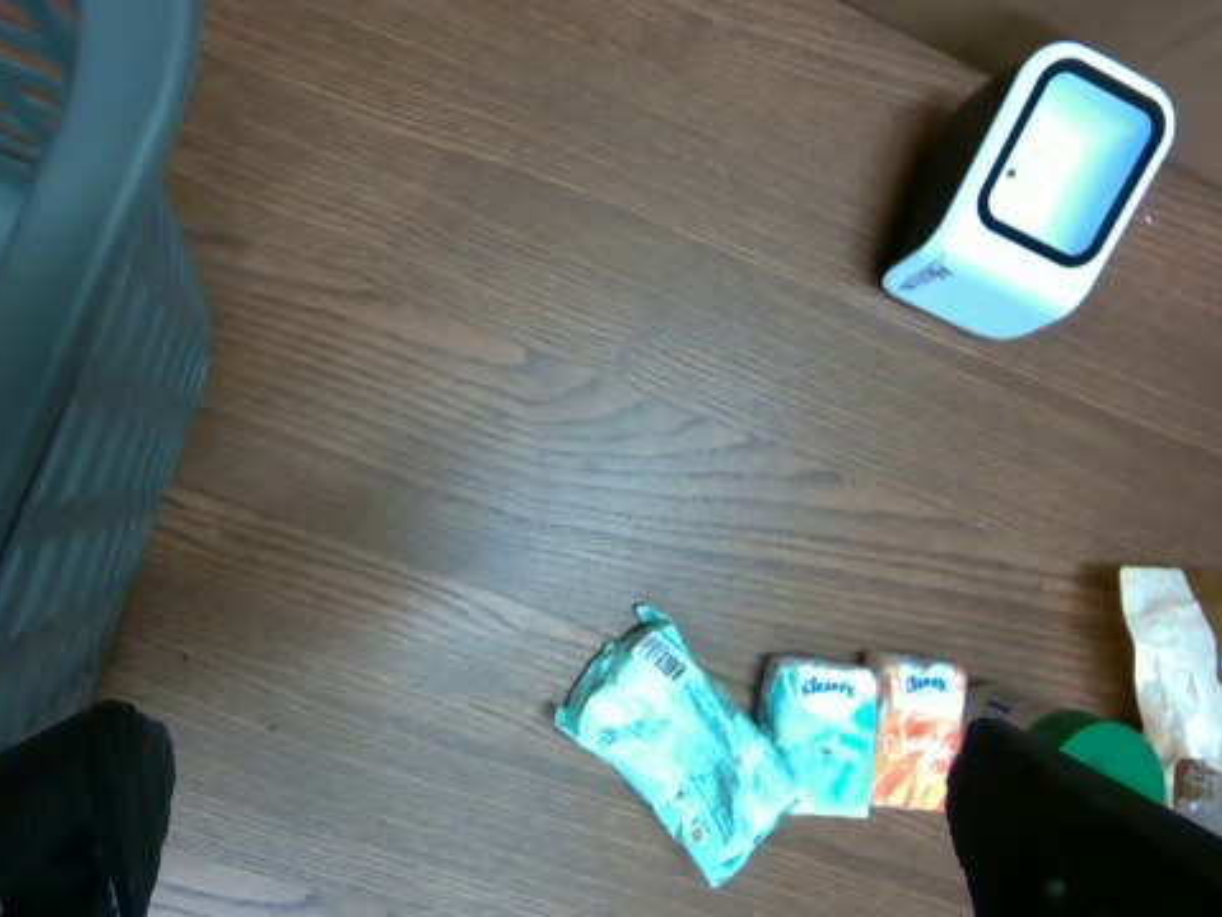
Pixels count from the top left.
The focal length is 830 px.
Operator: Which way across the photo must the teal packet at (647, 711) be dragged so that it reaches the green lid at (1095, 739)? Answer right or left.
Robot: Right.
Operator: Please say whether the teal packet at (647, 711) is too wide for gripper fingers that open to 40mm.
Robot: Yes.
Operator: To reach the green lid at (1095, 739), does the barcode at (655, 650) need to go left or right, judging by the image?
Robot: Right.
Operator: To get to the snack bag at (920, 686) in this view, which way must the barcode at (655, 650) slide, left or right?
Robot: Right.
